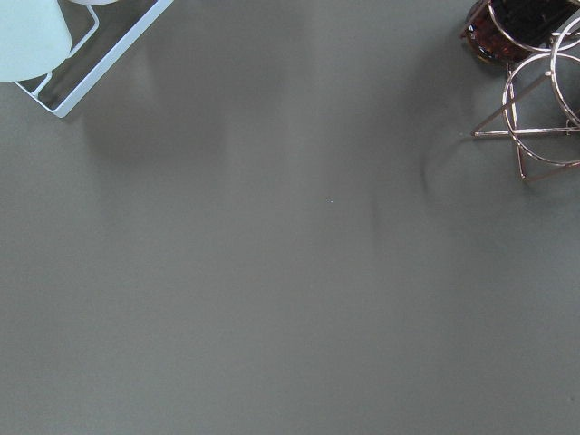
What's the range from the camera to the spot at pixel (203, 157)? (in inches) 14.5
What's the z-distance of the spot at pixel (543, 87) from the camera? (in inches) 14.9
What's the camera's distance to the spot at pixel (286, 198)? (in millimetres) 365
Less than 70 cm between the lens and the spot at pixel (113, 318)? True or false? true
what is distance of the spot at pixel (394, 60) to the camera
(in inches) 15.0
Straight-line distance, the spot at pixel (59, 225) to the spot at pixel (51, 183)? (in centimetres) 3.7
